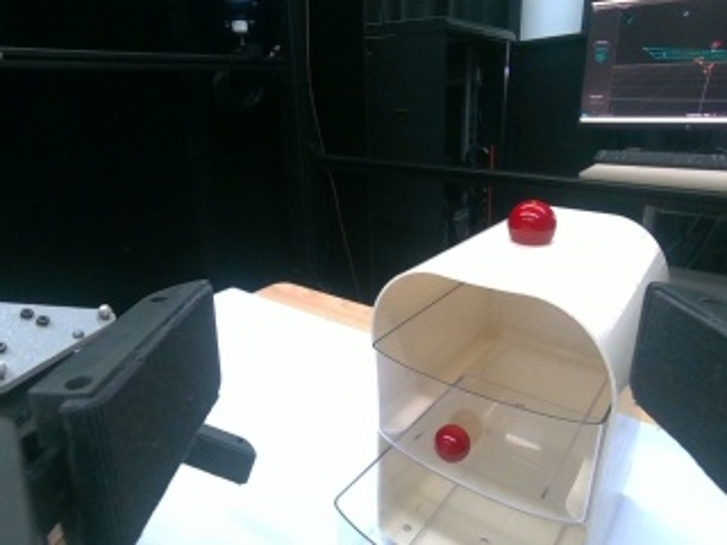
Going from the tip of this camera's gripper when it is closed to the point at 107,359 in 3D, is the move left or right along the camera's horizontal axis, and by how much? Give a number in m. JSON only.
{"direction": "left", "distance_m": 0.046}

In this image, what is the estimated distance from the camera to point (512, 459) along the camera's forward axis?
9.22 inches

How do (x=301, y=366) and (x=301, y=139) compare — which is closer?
(x=301, y=366)

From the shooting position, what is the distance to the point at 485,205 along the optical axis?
212.2 cm

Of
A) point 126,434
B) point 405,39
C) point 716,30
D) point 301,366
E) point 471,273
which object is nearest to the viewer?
point 126,434

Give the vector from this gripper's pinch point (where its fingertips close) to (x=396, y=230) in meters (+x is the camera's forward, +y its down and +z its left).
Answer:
(1.664, -0.158, -0.108)

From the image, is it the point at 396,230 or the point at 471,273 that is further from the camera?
the point at 396,230

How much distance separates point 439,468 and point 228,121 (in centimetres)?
139.8

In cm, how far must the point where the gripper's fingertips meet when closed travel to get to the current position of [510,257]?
15.4

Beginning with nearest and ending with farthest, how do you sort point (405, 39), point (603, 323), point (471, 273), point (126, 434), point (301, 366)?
point (126, 434), point (603, 323), point (471, 273), point (301, 366), point (405, 39)

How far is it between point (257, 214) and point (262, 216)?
0.019 m

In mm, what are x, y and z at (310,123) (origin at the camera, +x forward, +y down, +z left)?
(1591, -479, 171)

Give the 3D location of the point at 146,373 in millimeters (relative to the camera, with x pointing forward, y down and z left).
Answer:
(71, 15, 31)

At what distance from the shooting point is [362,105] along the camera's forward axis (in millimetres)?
1541

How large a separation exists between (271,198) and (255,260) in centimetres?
21.2

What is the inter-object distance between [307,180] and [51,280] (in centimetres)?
78.4

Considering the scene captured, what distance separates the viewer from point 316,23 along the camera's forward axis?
150.2cm

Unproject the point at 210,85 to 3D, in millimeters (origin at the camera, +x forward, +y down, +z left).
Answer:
(1398, -530, 433)

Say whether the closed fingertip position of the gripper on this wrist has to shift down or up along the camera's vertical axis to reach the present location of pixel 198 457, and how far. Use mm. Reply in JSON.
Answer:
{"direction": "down", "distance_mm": 90}

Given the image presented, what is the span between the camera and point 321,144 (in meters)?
1.627

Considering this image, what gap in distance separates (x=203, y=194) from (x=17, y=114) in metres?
0.491

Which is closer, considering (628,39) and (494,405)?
(494,405)

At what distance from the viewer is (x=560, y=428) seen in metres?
0.212

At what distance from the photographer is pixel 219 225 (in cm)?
151.8

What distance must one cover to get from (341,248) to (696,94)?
1.182 m

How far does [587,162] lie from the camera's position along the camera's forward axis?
74.75 inches

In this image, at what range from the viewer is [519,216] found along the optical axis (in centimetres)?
26.7
